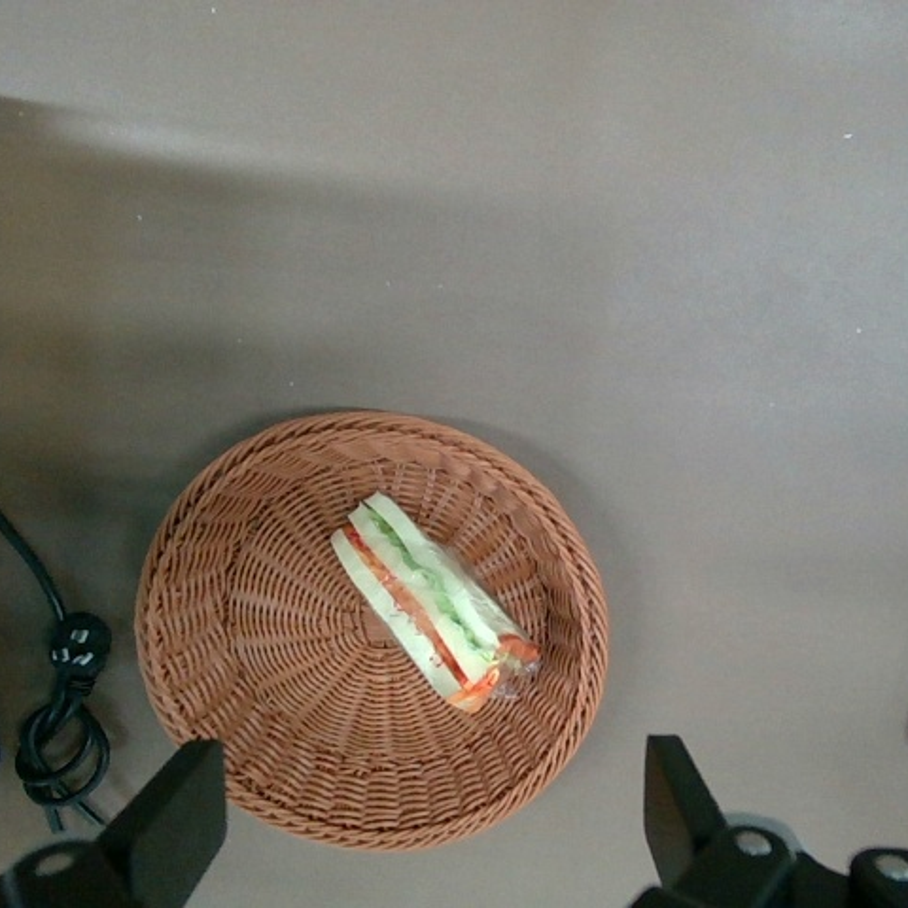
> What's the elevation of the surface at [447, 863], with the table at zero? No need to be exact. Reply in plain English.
Measured up from the table, the surface at [447, 863] is at 0 inches.
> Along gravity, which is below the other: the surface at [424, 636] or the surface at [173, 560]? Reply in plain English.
Of the surface at [424, 636] and the surface at [173, 560], the surface at [173, 560] is lower.
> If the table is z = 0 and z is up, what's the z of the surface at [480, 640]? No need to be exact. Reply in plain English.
Relative to the table, the height of the surface at [480, 640] is 5 inches.
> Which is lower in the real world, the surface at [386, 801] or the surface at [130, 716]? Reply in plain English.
Of the surface at [386, 801] and the surface at [130, 716], the surface at [130, 716] is lower.
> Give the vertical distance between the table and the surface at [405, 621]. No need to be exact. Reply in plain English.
Measured up from the table, the surface at [405, 621] is at 4 inches.
